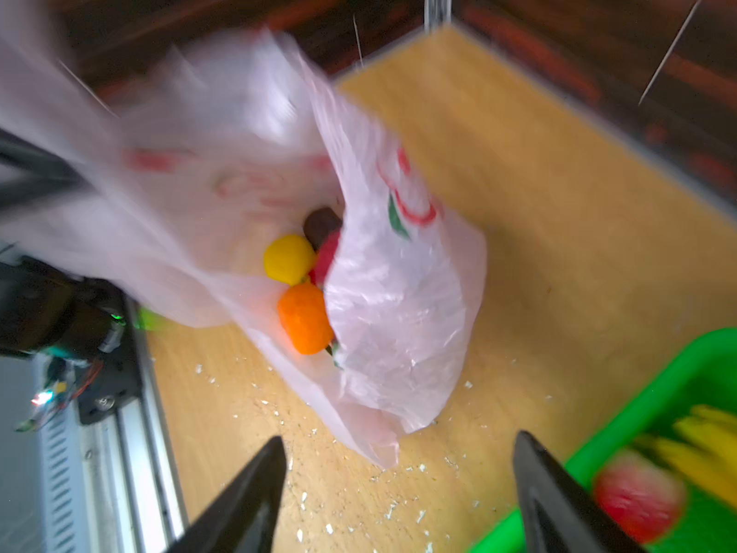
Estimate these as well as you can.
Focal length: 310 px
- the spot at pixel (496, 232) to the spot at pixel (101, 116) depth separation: 27.8cm
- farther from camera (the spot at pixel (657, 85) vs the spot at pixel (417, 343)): the spot at pixel (657, 85)
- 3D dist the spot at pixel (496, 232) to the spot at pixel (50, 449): 59.1cm
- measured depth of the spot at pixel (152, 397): 40.2cm
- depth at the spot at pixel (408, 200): 16.5cm
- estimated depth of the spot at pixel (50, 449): 39.8cm
